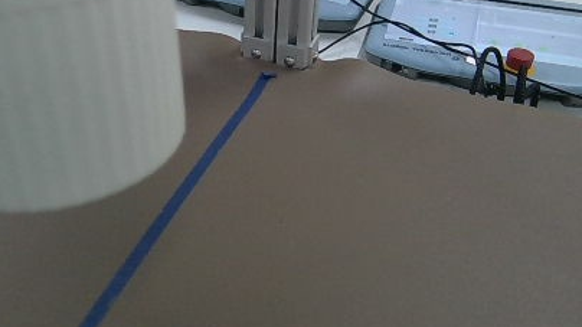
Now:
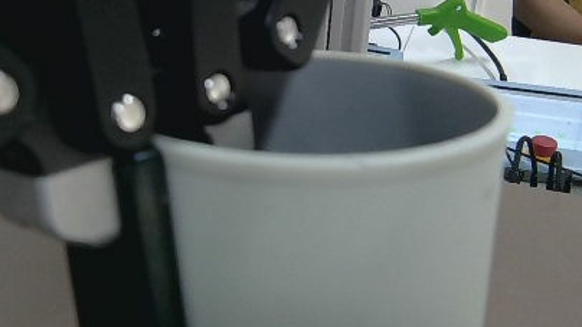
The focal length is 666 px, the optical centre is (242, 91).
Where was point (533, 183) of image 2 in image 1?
[501, 96]
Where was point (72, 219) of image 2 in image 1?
out of view
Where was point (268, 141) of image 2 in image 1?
hidden
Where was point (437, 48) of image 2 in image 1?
out of view
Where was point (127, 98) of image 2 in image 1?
out of view
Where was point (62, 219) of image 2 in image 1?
out of view
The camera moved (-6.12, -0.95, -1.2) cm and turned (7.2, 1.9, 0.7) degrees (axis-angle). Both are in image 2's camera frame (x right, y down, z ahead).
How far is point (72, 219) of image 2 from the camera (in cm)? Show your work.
Match in image 1: out of view, so can't triangulate
Depth by eye ≈ 11.0 cm
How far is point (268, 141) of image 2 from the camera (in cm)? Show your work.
Match in image 1: hidden, so can't triangulate
Depth by eye ≈ 16.9 cm
